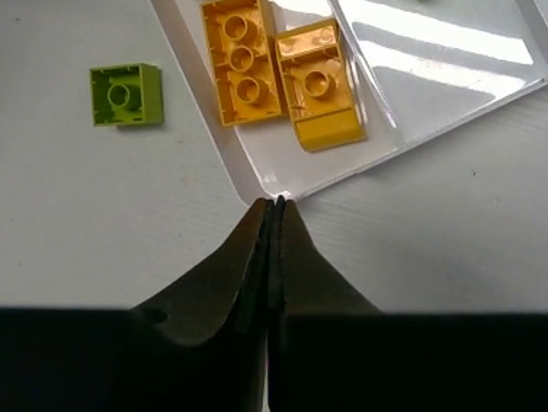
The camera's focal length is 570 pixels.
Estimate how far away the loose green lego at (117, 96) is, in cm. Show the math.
True size ≈ 3.7 cm
Opposite edges: (92, 98), (161, 94)
Size in the image = √((161 - 92)² + (98 - 94)²) = 69 px
Depth = focal length × true size / size in the image = 570 × 3.7 / 69 = 30.6 cm
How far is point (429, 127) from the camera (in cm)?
28.7
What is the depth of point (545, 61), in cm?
27.3
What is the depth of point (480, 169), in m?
0.28
